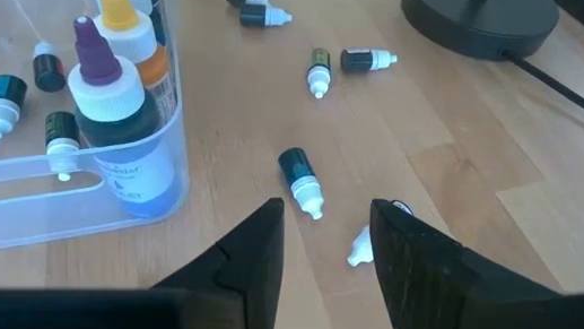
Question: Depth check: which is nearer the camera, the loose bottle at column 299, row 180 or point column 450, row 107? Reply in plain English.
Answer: The loose bottle at column 299, row 180 is closer.

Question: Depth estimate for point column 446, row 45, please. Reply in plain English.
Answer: It's 34.9 cm away.

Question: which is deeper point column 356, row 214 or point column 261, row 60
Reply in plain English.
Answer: That would be point column 261, row 60.

